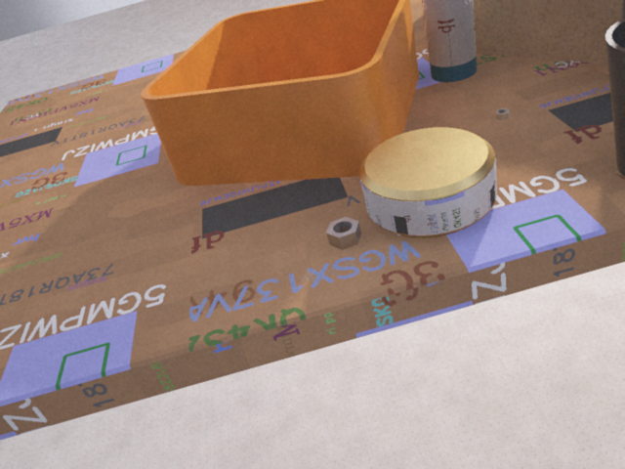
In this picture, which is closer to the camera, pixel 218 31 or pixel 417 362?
pixel 218 31

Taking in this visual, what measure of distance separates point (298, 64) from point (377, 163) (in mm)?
275

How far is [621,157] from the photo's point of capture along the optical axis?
35.3cm

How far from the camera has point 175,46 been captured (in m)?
3.220

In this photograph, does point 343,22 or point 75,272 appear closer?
point 75,272

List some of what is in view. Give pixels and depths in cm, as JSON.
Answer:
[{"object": "bin", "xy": [287, 111], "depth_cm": 41.3}, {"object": "can", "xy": [430, 182], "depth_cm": 33.9}]

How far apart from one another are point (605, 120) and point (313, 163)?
21.4 centimetres

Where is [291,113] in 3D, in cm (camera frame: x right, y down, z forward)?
(-1.5, -8.7, 41.4)

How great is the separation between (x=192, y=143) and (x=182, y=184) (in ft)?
0.159

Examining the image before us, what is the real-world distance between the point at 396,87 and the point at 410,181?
0.440 feet

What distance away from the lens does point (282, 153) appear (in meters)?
0.437

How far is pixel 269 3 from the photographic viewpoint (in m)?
3.523

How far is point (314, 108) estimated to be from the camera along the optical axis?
1.333 ft

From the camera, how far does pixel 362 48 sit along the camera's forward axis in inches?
22.66

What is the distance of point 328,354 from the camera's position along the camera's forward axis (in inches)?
44.40

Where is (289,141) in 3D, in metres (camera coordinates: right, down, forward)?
(-0.017, -0.070, 0.428)

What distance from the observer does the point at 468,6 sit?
0.493 metres

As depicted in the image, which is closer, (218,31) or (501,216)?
(501,216)
